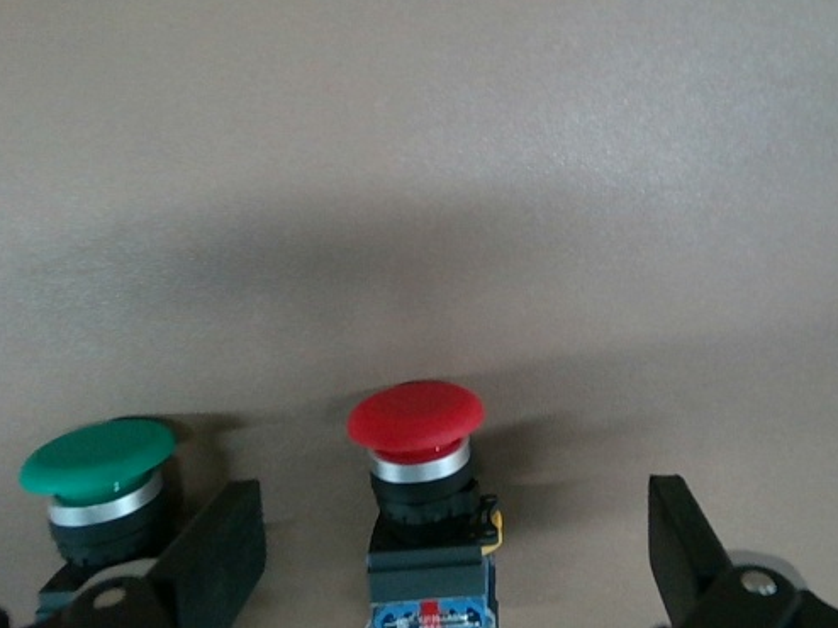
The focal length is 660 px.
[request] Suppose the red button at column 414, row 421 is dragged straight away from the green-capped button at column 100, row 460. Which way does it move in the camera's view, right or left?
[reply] right
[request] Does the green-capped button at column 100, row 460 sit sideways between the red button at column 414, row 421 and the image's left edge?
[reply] yes
